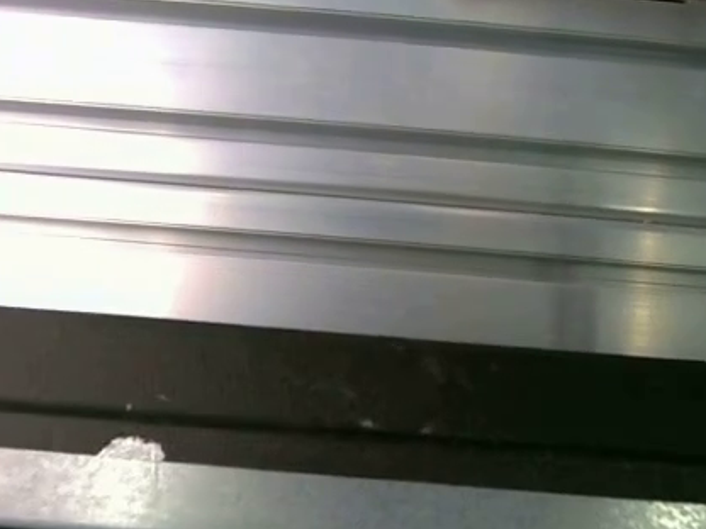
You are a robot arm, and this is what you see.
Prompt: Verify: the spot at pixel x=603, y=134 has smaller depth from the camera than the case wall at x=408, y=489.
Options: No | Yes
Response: No

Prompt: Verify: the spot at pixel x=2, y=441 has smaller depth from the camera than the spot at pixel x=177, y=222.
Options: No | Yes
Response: Yes

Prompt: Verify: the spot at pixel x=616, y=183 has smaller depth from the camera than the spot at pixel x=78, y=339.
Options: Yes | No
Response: No

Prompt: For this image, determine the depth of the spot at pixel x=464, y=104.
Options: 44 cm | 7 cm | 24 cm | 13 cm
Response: 24 cm

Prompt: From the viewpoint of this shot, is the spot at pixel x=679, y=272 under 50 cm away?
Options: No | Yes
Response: Yes

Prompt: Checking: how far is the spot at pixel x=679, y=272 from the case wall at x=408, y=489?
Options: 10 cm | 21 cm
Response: 21 cm

